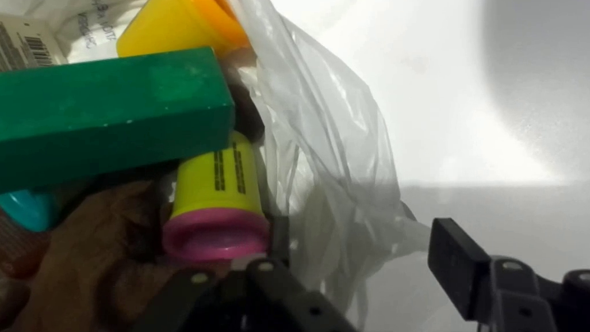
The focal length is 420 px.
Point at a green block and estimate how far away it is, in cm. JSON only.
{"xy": [28, 128], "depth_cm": 15.0}
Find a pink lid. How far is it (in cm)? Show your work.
Pixel: (217, 233)
Opposite edges: (163, 236), (268, 231)
Span in pixels = sqrt((268 - 163)^2 + (236 - 231)^2) = 105 px
True span: about 4.8 cm
Depth = focal length * true span / span in pixels = 420 * 4.8 / 105 = 19.2 cm
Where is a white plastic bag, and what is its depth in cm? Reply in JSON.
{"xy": [332, 183], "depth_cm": 21.3}
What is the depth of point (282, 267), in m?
0.124
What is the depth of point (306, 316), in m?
0.093
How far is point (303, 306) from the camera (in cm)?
9.7
